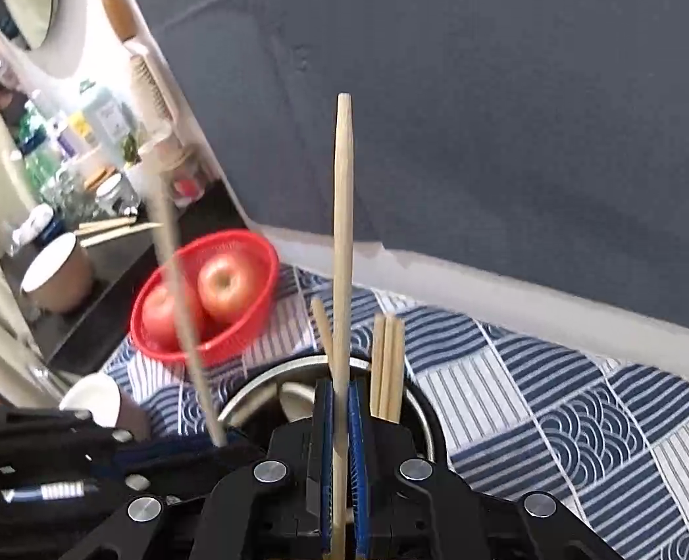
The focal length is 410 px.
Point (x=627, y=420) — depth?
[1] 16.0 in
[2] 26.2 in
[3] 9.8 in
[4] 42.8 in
[3] 9.8 in
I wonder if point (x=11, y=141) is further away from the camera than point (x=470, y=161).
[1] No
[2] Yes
[2] Yes
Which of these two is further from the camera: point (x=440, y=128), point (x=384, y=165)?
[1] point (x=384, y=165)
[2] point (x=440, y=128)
[1] point (x=384, y=165)
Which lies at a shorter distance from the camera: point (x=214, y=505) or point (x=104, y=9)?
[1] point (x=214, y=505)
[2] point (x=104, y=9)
[1] point (x=214, y=505)
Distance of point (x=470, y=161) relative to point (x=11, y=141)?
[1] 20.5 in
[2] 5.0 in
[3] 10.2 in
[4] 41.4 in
[4] 41.4 in
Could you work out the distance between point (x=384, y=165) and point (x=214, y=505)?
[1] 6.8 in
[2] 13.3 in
[2] 13.3 in
